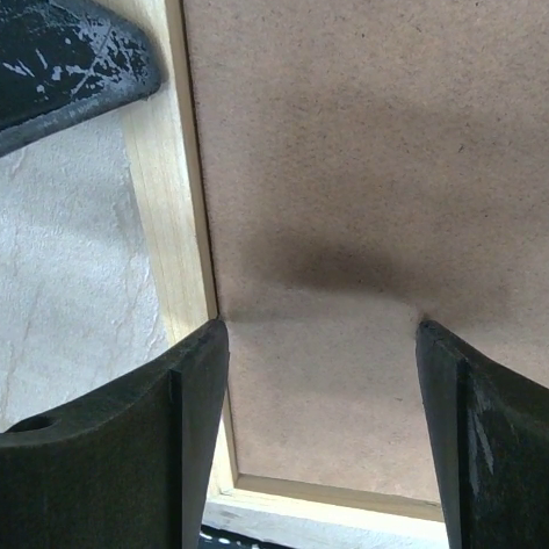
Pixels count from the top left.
Prompt: How much do the fingers need to go left or right to get in line with the brown backing? Answer in a sentence.
Response: The left-right offset of the brown backing with respect to the end effector is 0.044m to the right.

Prompt: In this picture, how far from the camera is the brown backing? Answer in a sentence.
Response: The camera sees the brown backing at a depth of 0.119m.

